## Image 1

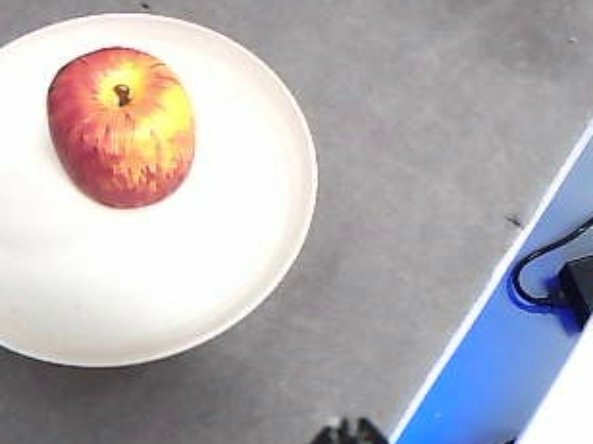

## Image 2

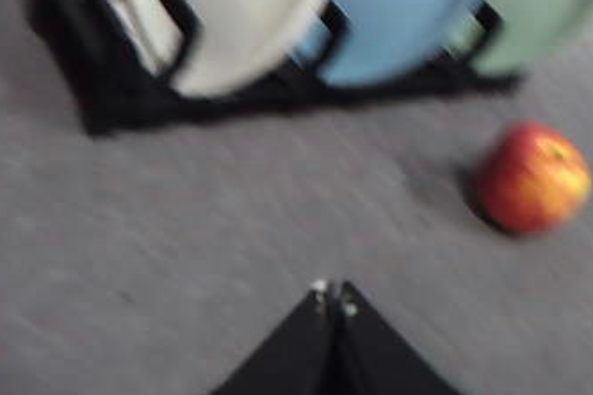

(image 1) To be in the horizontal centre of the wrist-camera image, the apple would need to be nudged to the right.
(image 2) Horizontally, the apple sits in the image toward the right.
